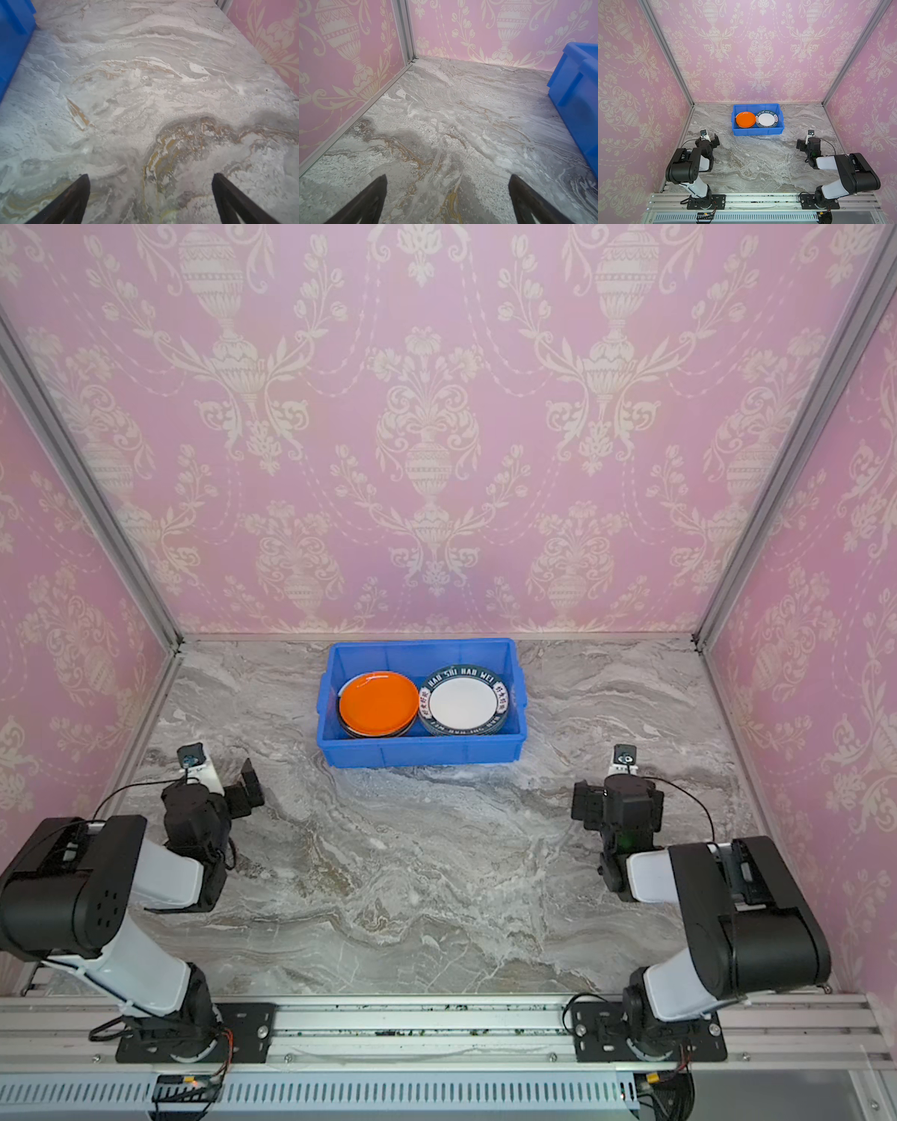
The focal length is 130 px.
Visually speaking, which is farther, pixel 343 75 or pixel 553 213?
pixel 343 75

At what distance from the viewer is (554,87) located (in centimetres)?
25.5

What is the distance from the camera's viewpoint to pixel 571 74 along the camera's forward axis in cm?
20.9

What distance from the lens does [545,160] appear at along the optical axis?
0.177 meters

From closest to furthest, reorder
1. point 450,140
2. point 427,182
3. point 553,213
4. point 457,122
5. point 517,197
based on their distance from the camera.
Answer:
point 553,213, point 517,197, point 427,182, point 450,140, point 457,122

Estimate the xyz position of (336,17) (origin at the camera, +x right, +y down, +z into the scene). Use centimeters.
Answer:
(-21.0, -16.6, 23.0)

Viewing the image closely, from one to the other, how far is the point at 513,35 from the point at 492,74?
13.4 cm

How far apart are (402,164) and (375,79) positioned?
27.3 cm

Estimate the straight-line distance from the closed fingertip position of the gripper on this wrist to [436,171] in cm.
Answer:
7.5

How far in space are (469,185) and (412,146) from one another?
94 mm

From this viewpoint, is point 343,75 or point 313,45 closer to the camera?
point 313,45

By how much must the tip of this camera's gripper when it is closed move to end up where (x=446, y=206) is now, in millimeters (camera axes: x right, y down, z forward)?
(-1, 47, 44)

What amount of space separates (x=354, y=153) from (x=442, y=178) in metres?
0.132

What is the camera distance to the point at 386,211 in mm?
136

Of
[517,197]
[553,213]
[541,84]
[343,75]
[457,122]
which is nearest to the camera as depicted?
[553,213]

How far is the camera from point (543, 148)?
19.0 centimetres

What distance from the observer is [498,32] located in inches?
14.58

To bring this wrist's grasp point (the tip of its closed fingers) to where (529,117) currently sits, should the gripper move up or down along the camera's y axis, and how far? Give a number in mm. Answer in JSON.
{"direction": "up", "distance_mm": 41}

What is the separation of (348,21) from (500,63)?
1.363 ft

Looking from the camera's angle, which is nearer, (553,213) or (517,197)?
(553,213)

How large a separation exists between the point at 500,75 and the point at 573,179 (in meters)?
0.252

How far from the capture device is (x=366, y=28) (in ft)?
0.958

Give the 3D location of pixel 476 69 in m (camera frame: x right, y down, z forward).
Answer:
(0.082, -0.115, 0.364)

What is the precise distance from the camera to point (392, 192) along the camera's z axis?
0.148 meters

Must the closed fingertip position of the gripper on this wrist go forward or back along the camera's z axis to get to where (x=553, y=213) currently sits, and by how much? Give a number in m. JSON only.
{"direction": "back", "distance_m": 0.034}

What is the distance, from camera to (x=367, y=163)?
17.1 centimetres

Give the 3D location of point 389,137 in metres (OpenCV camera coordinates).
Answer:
(-0.095, 0.039, 0.200)
